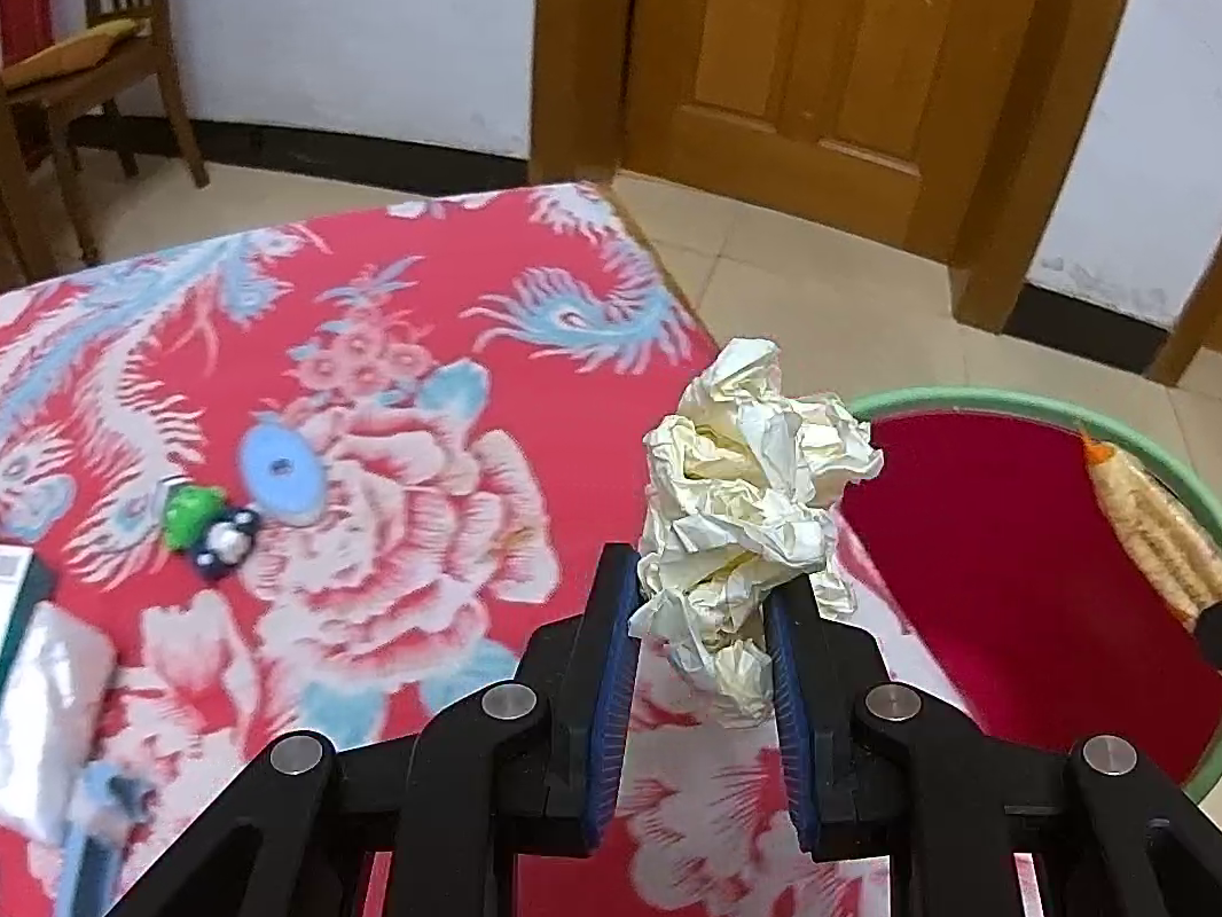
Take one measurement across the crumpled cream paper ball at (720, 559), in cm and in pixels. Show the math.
Real size ≈ 5.1 cm
Opposite edges: (651, 641), (848, 411)
Size in the image = √((848 − 651)² + (641 − 411)²) = 303 px
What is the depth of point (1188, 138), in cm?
97.9
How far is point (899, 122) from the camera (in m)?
1.34
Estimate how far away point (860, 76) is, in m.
1.30
